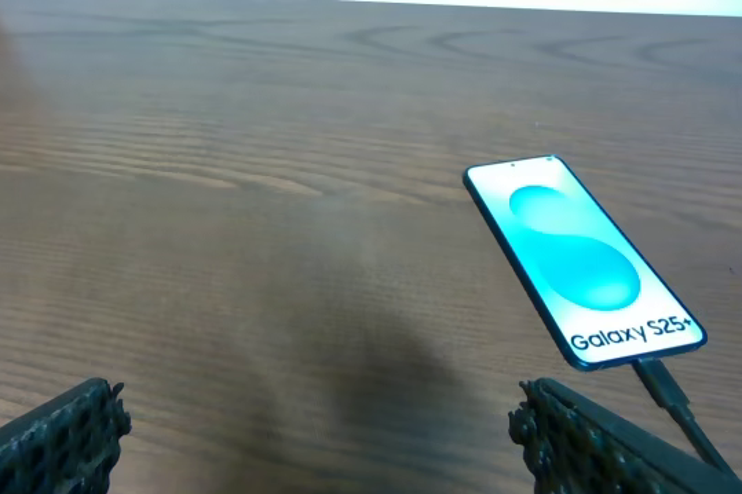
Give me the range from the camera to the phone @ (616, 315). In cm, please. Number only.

23.8

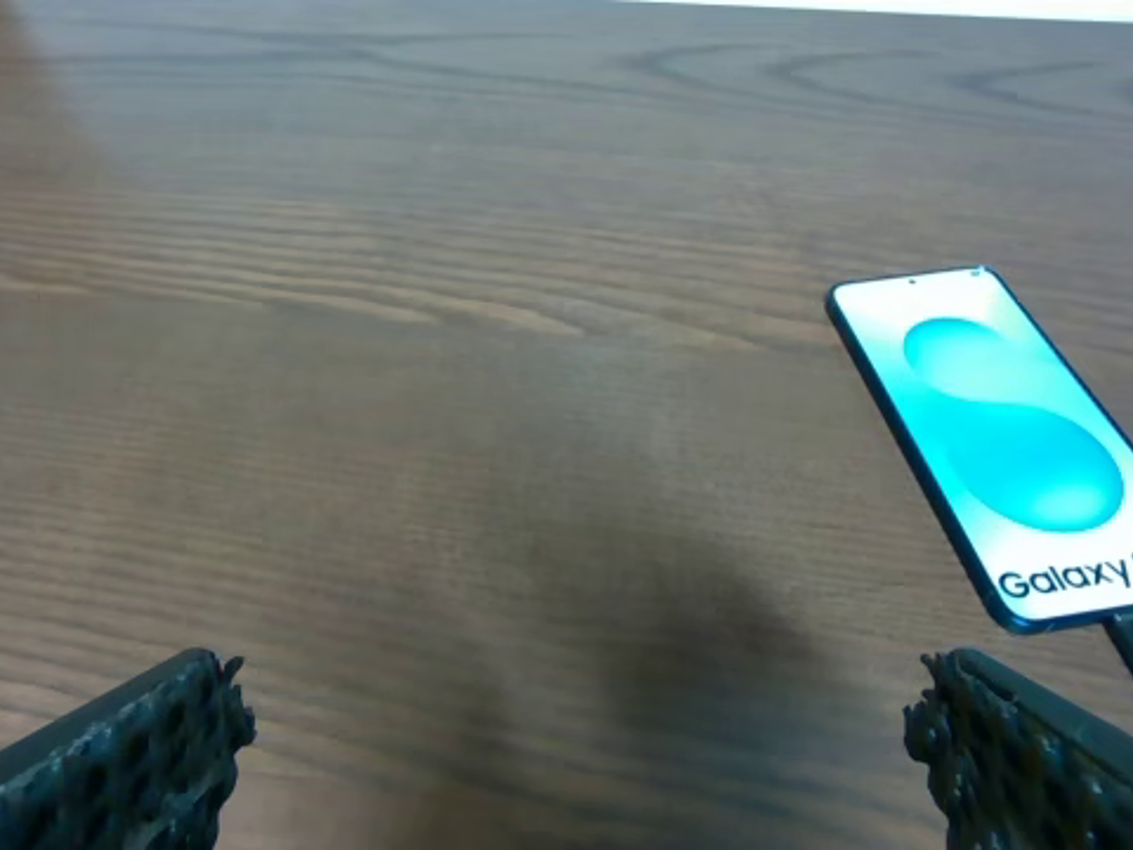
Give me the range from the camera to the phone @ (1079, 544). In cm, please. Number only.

23.9

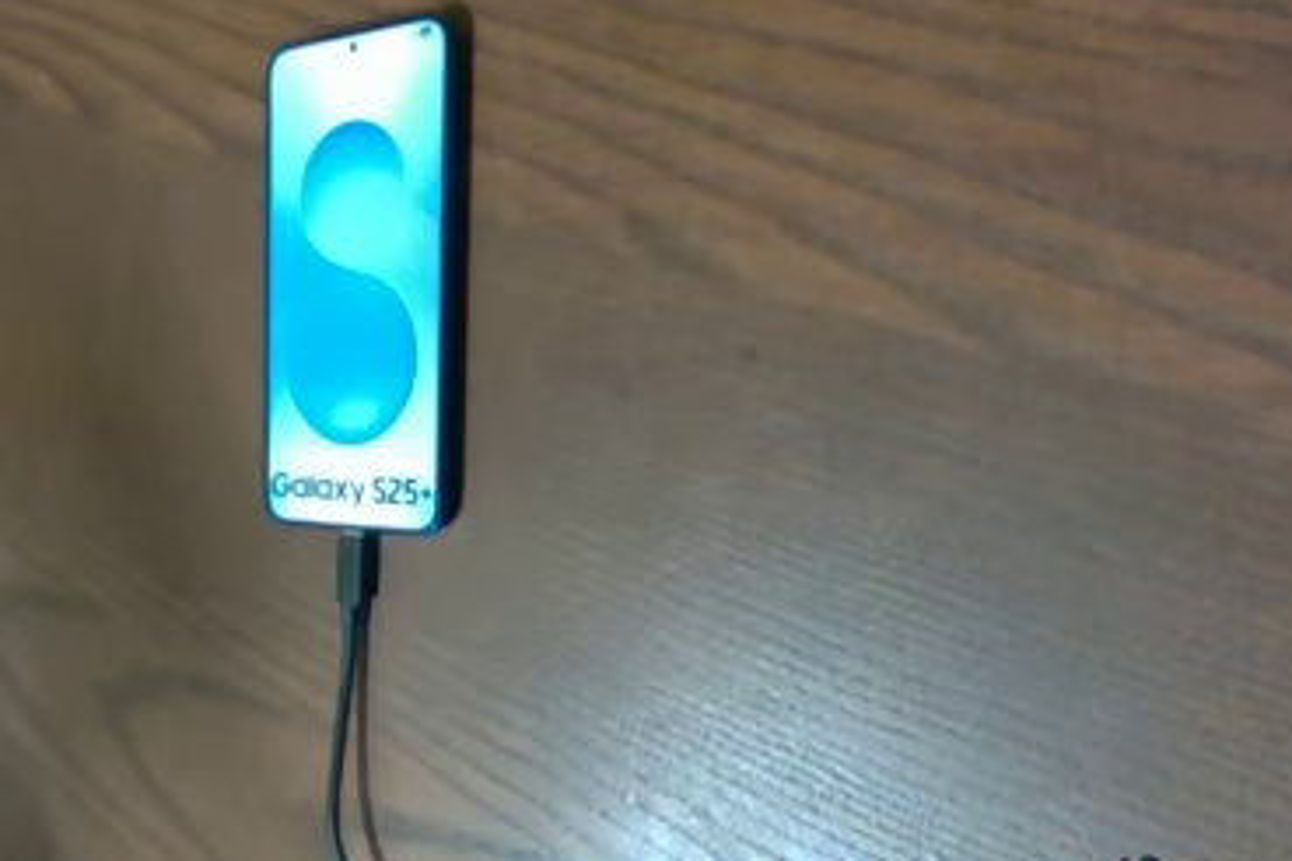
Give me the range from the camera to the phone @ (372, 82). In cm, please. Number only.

35.1

